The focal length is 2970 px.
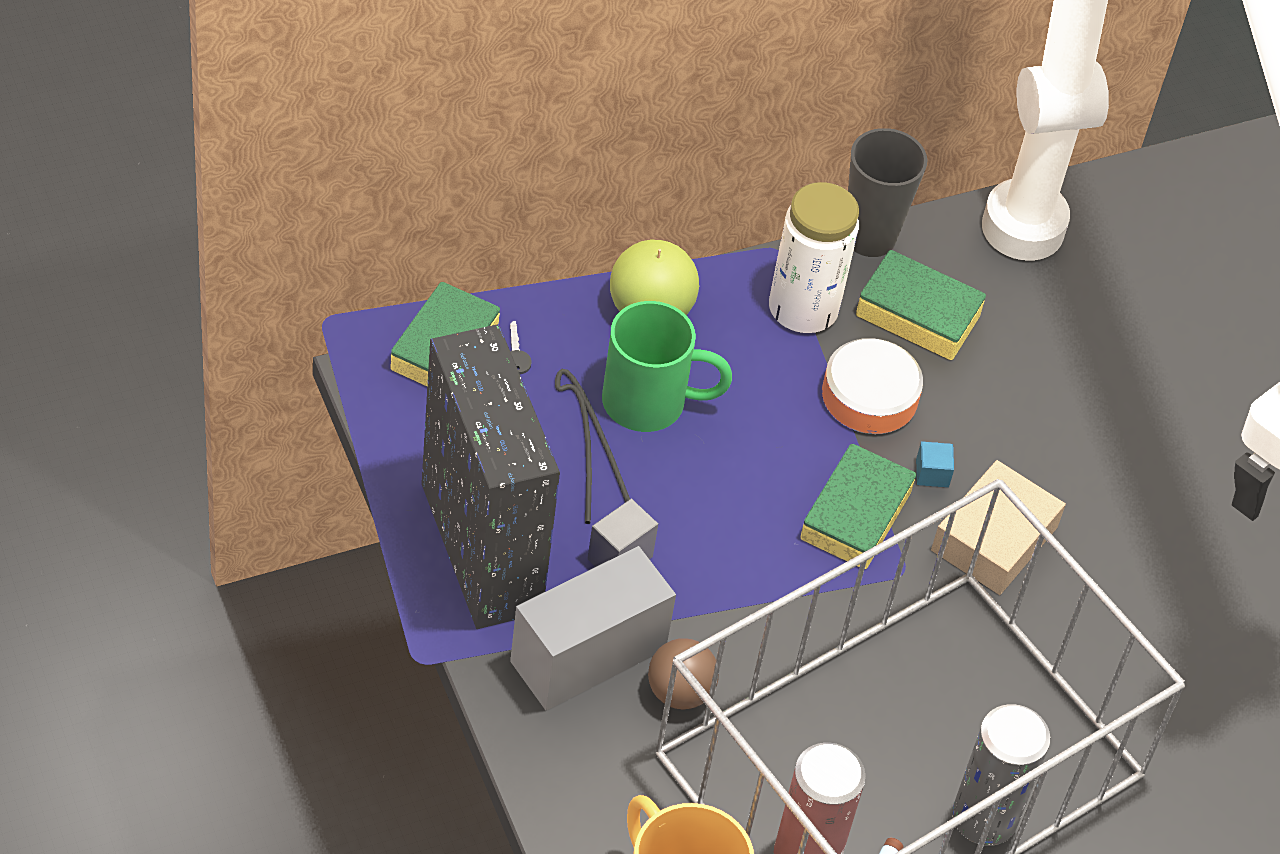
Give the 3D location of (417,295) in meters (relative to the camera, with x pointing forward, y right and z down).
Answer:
(3.078, -0.230, -0.136)

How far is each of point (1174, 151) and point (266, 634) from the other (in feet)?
3.81

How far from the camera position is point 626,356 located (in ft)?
8.19

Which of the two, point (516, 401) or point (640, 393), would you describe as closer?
point (516, 401)

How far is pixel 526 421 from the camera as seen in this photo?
230.9cm

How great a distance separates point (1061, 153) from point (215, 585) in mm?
1198

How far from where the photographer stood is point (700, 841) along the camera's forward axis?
88.89 inches

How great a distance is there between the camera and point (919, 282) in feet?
8.71

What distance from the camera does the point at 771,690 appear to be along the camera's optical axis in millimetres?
2410

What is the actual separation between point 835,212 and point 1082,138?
33.56 inches

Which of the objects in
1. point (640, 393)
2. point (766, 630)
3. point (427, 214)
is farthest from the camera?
point (427, 214)

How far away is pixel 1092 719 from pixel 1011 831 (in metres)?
0.14

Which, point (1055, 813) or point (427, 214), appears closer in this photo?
point (1055, 813)

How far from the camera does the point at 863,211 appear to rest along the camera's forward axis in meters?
2.66

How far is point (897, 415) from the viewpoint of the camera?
2566mm

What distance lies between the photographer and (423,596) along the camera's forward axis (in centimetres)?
244.0

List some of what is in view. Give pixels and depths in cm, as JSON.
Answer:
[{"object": "block", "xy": [935, 464], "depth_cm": 253.7}, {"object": "can", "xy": [822, 798], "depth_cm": 220.8}]

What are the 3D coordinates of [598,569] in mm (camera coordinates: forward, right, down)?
(2375, -33, 114)
